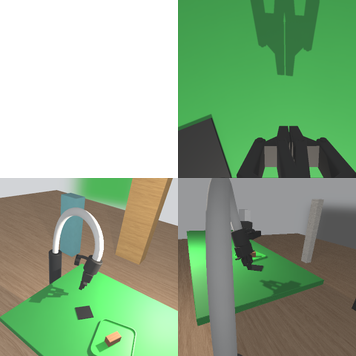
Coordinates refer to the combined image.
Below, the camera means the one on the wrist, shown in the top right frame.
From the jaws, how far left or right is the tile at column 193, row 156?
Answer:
Best guess: 10.5 cm to the left.
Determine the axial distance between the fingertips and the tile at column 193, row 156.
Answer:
3.9 cm ahead.
